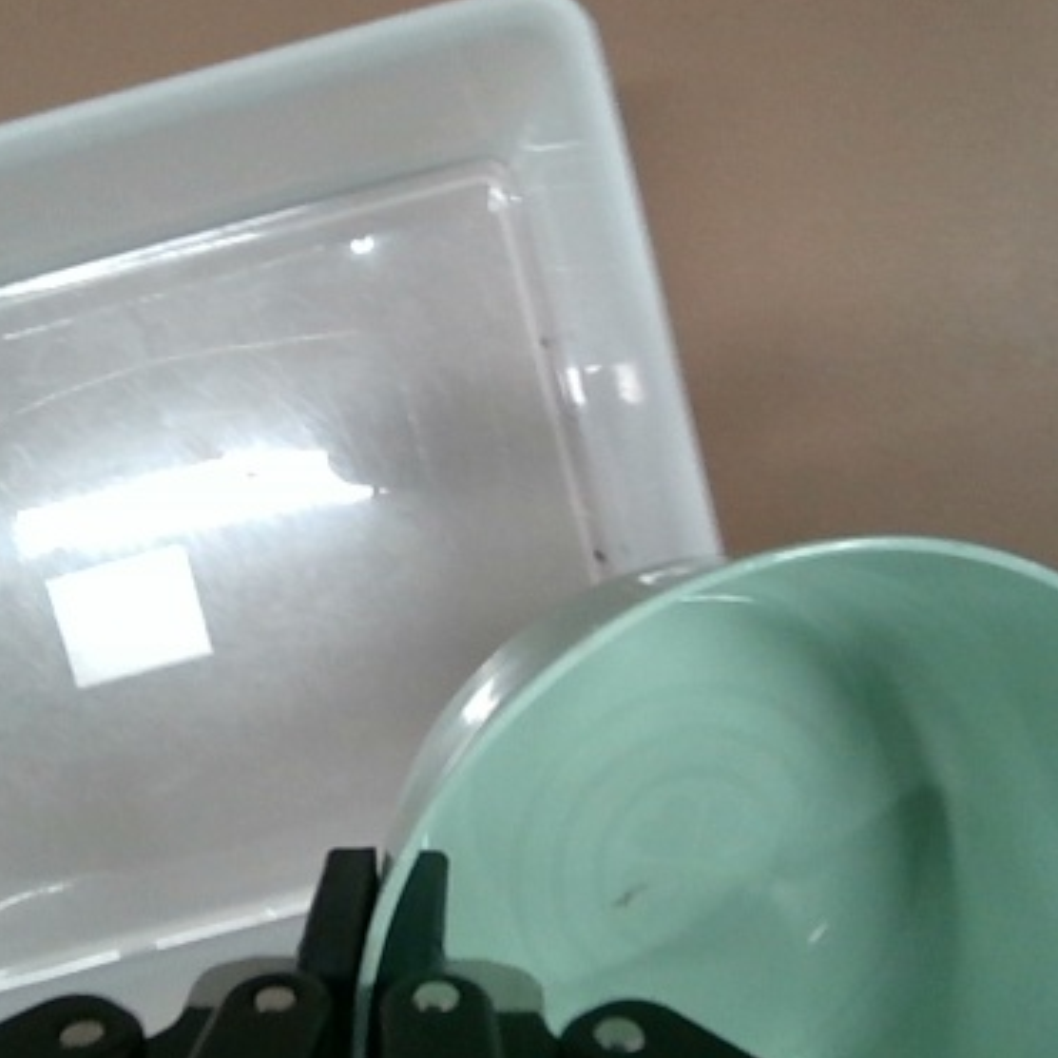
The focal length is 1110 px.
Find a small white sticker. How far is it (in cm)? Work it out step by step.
Position in the image: (129, 614)
Endpoints: (62, 635), (197, 598)
Apparent span = √((197 - 62)² + (635 - 598)²) = 140 px
Actual span ≈ 4.5 cm
Depth = focal length × actual span / apparent span = 1110 × 4.5 / 140 = 35.7 cm
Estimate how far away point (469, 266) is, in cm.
34.9
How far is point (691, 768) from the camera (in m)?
0.19
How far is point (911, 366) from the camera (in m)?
0.35
